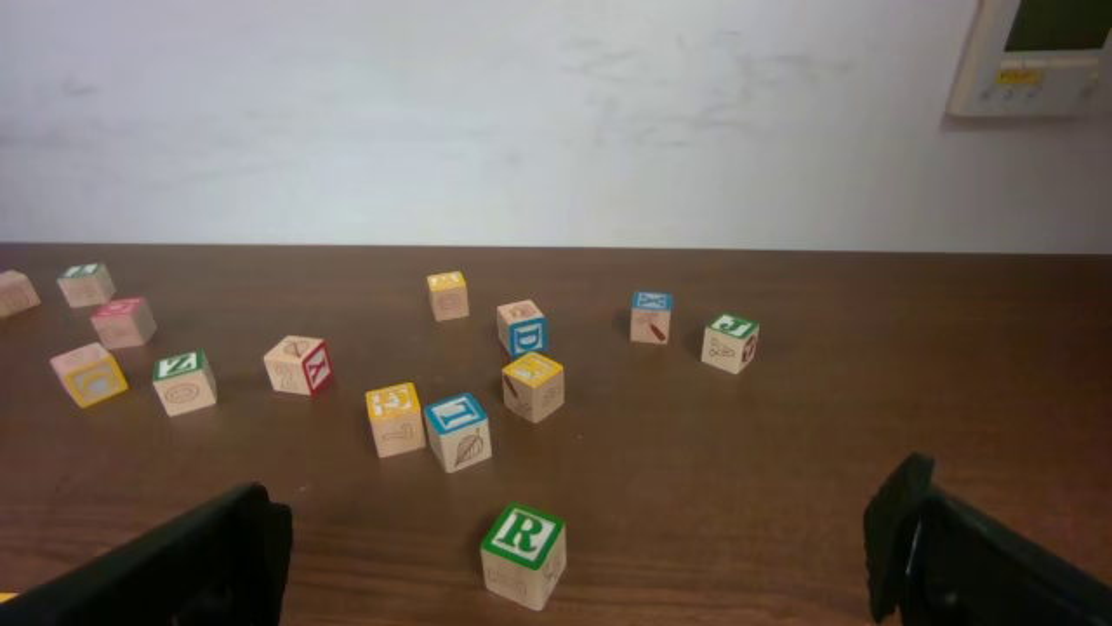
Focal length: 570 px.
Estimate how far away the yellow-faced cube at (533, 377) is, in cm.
37.7
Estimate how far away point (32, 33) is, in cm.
56.3
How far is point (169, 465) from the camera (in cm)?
34.5
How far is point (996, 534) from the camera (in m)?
0.07
